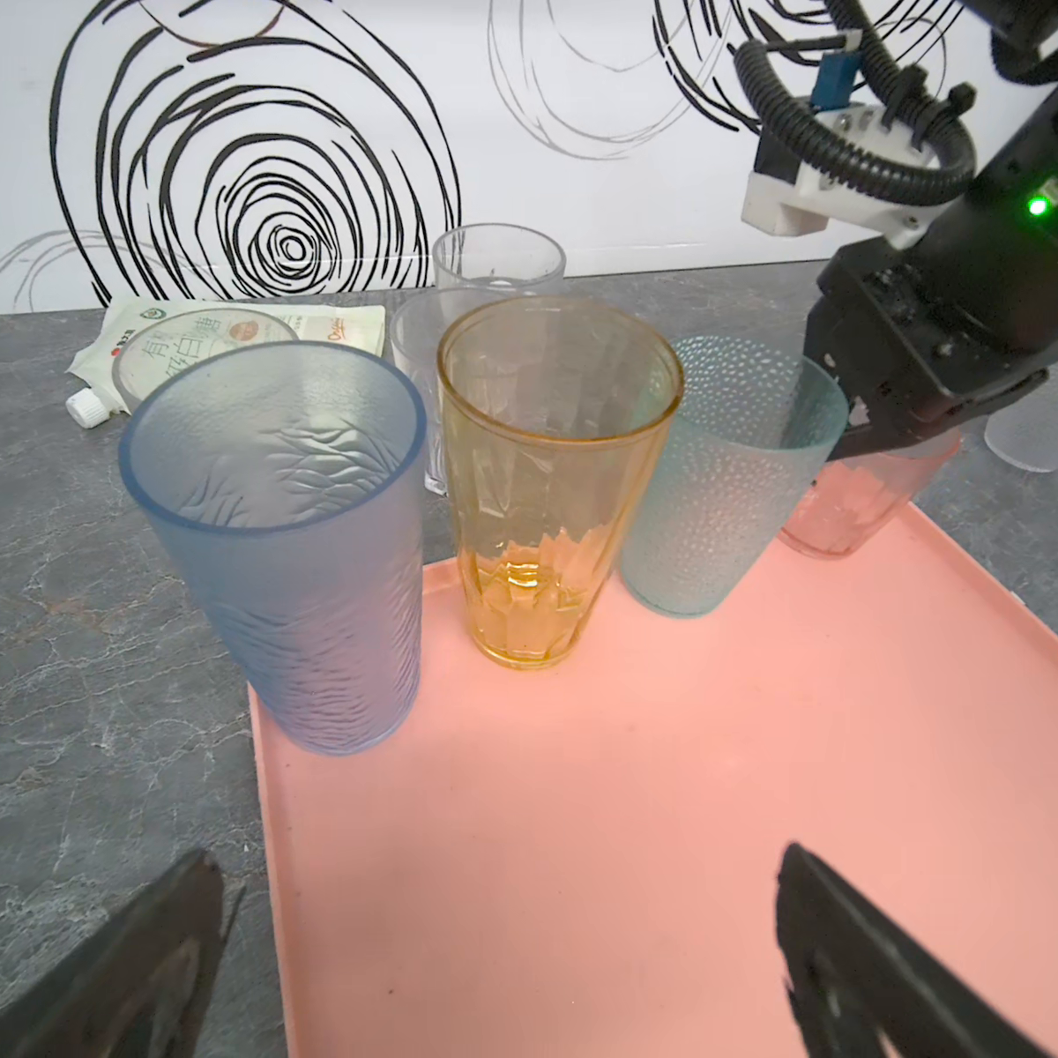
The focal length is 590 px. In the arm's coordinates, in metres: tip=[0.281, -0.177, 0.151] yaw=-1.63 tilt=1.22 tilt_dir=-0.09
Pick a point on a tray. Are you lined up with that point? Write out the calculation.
Tray: at (521, 868)
Going straight down, the gripper lands at: (461, 1013)
Error right in the image ≈ 0.022 m
Error up in the image ≈ 0.042 m
Image right, in the arm's axes = (cos(yaw), sin(yaw)) = (cos(-1.63), sin(-1.63)) = (-0.059, -0.998)
Image up, in the arm's axes = (-sin(yaw), cos(yaw)) = (0.998, -0.059)
Move = error right * image right + error up * image up = 0.022 * (-0.059, -0.998) + 0.042 * (0.998, -0.059) = (0.041, -0.024) m
New position = tip + move = (0.281, -0.177) + (0.041, -0.024) = (0.322, -0.201) m
Length of the move = sqrt(0.041^2 + (-0.024)^2) = 0.048 m
Lined up (within 0.02 m)? 0.048 >= 0.02, so no
